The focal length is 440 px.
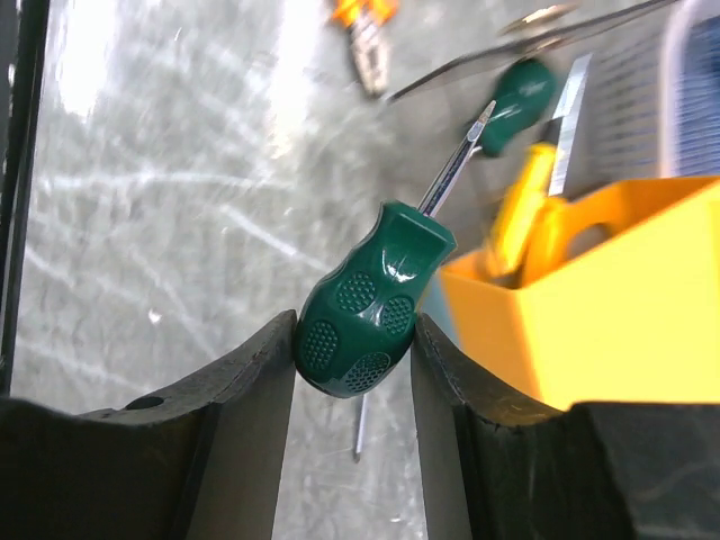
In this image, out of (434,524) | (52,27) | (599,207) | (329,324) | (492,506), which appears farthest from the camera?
(599,207)

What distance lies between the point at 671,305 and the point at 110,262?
330 mm

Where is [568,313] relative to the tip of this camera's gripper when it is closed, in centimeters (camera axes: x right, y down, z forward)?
(10.4, 0.4, 6.8)

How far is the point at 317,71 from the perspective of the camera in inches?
11.72

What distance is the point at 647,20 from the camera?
33.6 centimetres

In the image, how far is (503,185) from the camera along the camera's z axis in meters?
0.365

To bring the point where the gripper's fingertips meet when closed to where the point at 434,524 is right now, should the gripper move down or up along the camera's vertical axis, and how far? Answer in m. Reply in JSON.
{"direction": "down", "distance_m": 0.039}

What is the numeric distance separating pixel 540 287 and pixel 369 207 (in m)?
0.153

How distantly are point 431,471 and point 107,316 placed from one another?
24.4cm

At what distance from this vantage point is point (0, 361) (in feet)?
0.830

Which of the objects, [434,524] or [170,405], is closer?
[170,405]

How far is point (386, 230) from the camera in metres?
0.132

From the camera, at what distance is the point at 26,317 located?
255 mm

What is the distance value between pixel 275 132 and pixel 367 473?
27.2 centimetres

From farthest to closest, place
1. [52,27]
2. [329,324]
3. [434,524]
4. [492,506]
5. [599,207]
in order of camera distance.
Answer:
[599,207]
[52,27]
[329,324]
[434,524]
[492,506]

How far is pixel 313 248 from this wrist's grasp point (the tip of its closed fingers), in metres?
0.171

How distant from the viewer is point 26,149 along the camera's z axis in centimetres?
24.3

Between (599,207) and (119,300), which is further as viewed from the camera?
(599,207)

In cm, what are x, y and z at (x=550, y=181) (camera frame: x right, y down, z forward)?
(11.1, -5.2, 26.8)

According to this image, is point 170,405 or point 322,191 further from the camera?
point 322,191

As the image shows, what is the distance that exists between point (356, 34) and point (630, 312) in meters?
0.242

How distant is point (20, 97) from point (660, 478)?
12.43 inches

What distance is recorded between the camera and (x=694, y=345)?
0.262m

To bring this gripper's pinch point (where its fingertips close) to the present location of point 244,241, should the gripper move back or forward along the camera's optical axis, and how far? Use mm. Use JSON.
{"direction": "forward", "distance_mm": 146}

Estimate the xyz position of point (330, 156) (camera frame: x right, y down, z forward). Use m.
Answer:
(-0.027, -0.077, 0.309)

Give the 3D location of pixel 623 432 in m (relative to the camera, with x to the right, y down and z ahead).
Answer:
(0.019, 0.012, 0.032)

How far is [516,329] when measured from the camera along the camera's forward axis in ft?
0.694
